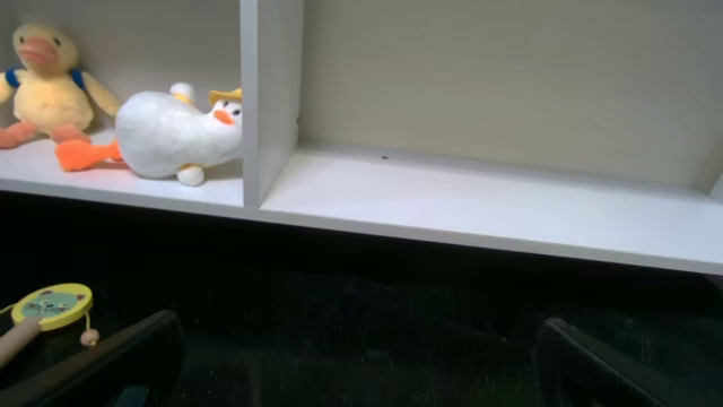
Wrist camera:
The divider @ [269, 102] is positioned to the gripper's left.
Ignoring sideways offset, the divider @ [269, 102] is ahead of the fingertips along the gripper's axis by 23.6 cm.
